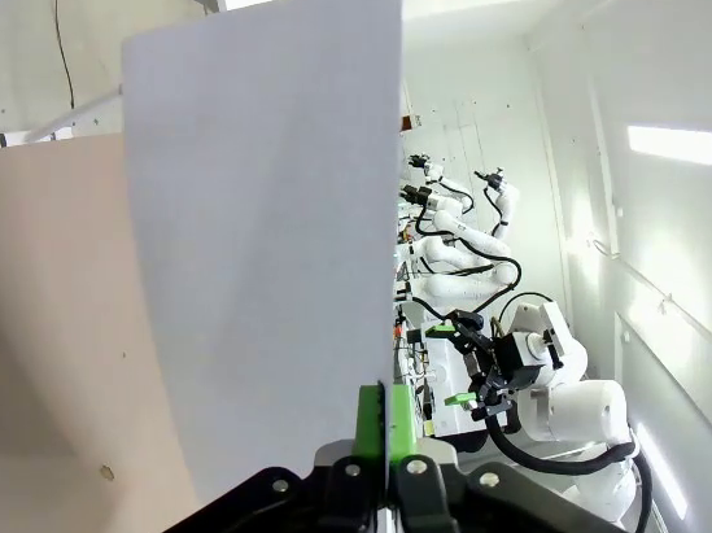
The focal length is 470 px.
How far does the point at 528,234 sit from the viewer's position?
4.536 meters

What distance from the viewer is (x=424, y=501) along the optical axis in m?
0.087

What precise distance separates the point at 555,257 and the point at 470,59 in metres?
2.184

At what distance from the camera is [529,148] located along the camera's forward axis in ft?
14.014

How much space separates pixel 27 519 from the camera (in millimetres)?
207

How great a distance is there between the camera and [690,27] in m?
1.631

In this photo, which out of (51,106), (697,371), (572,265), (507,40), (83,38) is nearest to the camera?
(51,106)

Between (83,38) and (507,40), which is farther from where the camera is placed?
(507,40)

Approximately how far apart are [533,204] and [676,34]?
2.723m

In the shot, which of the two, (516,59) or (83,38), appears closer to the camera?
(83,38)

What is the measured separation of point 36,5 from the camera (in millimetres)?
1210

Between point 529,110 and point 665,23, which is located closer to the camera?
point 665,23

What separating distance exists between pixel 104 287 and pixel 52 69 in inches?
58.81

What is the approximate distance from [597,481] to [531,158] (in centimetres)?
406.0

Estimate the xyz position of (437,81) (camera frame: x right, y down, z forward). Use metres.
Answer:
(0.772, -1.777, 4.195)

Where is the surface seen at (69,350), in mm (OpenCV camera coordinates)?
(-206, 59, 289)

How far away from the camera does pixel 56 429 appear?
25.7 cm

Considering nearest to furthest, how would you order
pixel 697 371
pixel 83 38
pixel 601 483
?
pixel 601 483 → pixel 83 38 → pixel 697 371

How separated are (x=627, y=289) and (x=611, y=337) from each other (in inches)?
27.53

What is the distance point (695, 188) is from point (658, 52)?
0.778 meters

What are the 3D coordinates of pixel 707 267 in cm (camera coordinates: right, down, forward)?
(194.4, -0.8, 208.2)

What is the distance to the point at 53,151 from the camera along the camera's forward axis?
0.998ft

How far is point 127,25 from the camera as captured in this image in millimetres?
1792
